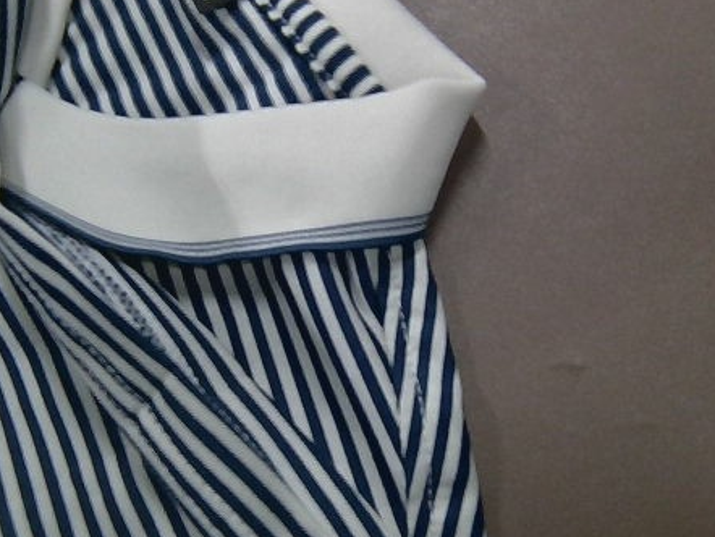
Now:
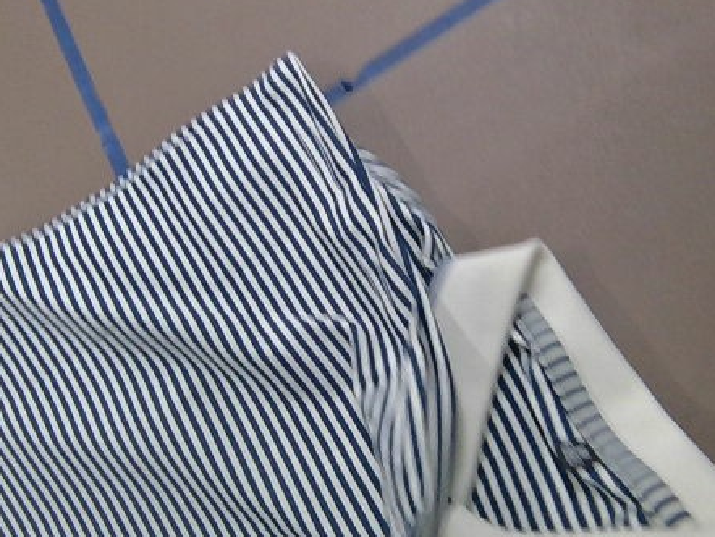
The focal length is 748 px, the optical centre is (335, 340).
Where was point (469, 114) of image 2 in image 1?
out of view
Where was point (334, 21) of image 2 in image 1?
out of view
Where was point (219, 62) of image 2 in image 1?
out of view
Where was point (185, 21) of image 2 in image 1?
out of view
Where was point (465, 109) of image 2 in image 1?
out of view
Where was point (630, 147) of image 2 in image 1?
out of view
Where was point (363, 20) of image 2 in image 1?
out of view
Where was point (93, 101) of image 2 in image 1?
out of view
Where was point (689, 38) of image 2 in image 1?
out of view
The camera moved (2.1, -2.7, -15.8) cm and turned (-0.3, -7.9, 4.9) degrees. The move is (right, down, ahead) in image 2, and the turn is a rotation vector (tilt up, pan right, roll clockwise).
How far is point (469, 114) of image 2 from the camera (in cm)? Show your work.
In image 1: out of view, so can't triangulate
Depth by eye ≈ 34.8 cm
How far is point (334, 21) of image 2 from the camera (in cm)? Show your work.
In image 1: out of view, so can't triangulate
Depth by eye ≈ 38.2 cm
